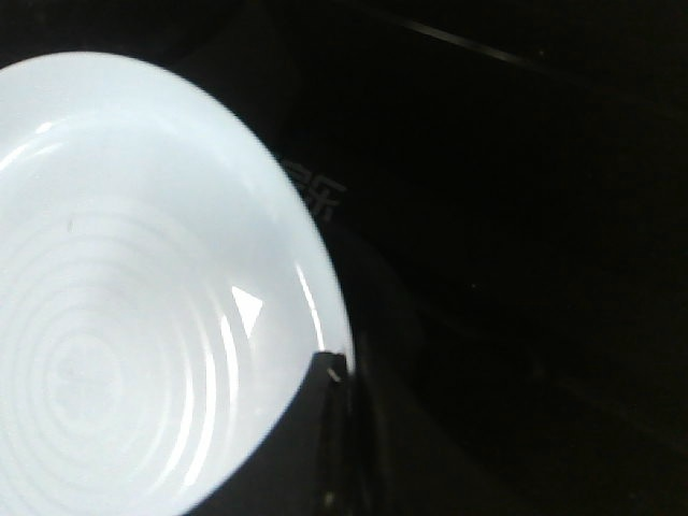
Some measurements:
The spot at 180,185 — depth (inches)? 6
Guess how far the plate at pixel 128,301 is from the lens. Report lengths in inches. 6
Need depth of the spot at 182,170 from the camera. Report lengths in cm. 14
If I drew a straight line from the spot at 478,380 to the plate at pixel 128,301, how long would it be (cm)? 11
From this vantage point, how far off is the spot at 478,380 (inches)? 7
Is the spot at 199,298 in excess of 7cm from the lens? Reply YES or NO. YES
